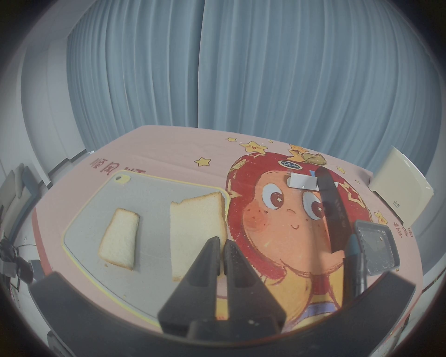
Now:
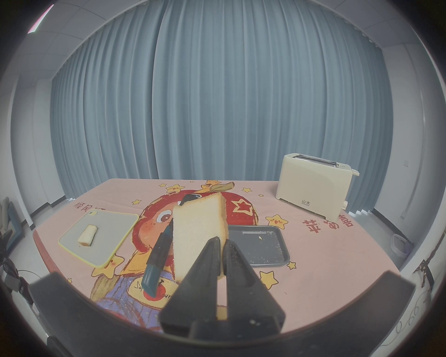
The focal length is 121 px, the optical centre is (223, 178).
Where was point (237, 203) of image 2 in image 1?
[345, 187]
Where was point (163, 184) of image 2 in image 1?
[231, 138]
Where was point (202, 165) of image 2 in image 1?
[254, 122]
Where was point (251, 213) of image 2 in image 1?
[363, 205]
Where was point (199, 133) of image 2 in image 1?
[260, 82]
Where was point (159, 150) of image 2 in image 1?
[203, 96]
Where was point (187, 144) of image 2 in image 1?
[240, 94]
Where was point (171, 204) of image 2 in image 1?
[268, 174]
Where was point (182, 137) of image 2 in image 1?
[236, 84]
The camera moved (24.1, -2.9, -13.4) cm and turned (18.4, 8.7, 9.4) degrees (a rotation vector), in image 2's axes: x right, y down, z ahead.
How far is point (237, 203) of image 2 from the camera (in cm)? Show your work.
Same point in image 1: (345, 187)
Lens distortion: too large to triangulate
Estimated depth ≈ 40.1 cm
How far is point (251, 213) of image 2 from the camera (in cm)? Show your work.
Same point in image 1: (363, 205)
Lens distortion: too large to triangulate
Estimated depth ≈ 34.8 cm
